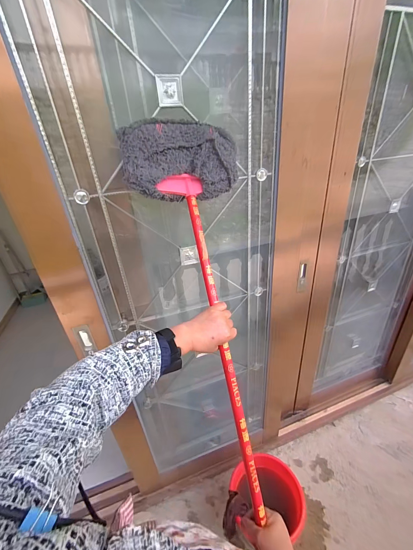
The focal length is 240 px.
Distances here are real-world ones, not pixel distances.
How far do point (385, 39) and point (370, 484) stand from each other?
7.013ft

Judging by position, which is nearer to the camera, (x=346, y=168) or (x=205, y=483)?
(x=346, y=168)

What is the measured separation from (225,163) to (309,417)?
1795 millimetres

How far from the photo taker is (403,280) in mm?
1427

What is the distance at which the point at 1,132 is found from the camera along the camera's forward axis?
1.584ft

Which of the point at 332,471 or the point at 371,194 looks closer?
the point at 371,194

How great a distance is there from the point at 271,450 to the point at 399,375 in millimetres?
1202

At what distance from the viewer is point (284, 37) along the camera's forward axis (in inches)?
23.36

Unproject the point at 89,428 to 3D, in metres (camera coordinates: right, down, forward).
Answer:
(-0.139, 0.183, 0.285)

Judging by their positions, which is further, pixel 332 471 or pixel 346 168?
pixel 332 471

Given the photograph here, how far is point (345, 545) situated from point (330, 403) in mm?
721

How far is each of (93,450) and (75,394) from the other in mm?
71

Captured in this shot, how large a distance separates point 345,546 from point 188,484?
2.779 feet

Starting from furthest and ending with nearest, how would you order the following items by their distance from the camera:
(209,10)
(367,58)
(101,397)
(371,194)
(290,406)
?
(290,406) → (371,194) → (367,58) → (209,10) → (101,397)

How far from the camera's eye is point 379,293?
4.783 feet

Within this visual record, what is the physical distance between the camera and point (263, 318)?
99.4 centimetres

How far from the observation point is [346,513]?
1296mm

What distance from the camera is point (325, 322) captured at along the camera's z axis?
1.320 m

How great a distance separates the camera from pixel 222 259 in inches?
84.17

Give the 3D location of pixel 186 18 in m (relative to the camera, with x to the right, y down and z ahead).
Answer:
(-0.048, -0.620, 0.597)

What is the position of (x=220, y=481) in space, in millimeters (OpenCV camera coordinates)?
(85, 1241, 1423)

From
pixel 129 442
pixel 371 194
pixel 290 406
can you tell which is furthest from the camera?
pixel 290 406

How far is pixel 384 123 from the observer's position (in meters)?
0.979
